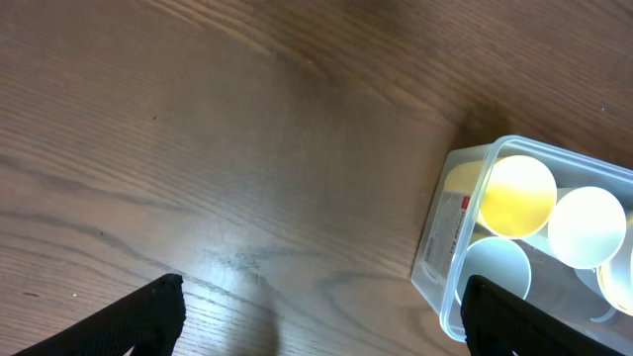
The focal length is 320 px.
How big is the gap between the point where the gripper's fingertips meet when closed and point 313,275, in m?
0.273

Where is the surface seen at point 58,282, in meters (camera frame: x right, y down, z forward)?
(-0.265, 0.106, 0.323)

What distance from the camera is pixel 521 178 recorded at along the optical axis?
0.950 ft

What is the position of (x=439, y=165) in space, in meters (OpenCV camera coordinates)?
(0.139, -0.015, 0.370)

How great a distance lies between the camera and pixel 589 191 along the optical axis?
29.4 centimetres

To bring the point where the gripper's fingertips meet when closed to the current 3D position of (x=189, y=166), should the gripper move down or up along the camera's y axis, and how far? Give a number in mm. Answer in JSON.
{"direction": "up", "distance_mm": 46}

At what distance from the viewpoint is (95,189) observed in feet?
1.057

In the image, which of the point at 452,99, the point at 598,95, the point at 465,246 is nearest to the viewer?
the point at 465,246

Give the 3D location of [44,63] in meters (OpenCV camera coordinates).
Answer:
(-0.268, -0.111, 0.309)

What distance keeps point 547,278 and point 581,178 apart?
0.508 ft

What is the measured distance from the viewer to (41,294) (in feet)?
1.056

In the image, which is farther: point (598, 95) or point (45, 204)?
point (598, 95)

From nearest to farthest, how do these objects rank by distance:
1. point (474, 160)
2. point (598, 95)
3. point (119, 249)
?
point (474, 160)
point (119, 249)
point (598, 95)

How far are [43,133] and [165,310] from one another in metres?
0.333

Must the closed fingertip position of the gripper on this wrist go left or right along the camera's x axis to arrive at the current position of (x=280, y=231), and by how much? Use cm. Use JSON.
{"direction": "left", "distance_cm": 4.2}

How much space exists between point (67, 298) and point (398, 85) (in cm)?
41.4

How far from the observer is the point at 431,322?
0.381 m

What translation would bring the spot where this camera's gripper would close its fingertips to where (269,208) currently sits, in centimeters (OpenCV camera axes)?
(-5.3, -0.2, 25.2)

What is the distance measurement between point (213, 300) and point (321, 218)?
5.78 inches

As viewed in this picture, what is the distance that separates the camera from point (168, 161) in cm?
33.0

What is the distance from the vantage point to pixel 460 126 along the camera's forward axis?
370 millimetres

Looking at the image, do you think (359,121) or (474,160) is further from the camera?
(359,121)

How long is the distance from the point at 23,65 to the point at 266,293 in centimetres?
33.0

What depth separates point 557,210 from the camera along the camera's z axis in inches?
11.53

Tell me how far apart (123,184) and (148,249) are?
7.2 centimetres

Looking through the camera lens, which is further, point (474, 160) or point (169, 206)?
point (169, 206)

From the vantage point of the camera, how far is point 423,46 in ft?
1.175
